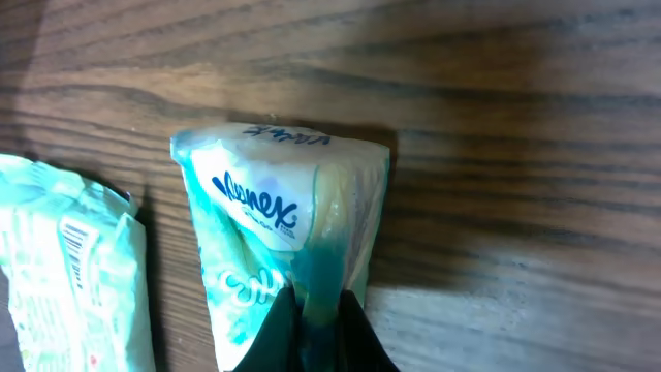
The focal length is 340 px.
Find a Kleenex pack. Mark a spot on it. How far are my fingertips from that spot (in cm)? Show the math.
Where the fingertips would meet: pixel (326, 307), depth: about 9.5 cm
Kleenex pack: pixel (285, 184), depth: about 6.6 cm
Ahead = object depth - fingertip depth = 6.6 - 9.5 = -2.9 cm
Right of the fingertips: about -0.8 cm
Down from the fingertips: about -3.5 cm
Total distance = sqrt(ahead^2 + right^2 + down^2) = sqrt((-2.9)^2 + (-0.8)^2 + (-3.5)^2) = 4.6 cm
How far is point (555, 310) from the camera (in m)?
0.084
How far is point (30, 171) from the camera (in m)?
0.136
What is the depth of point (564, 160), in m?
0.072
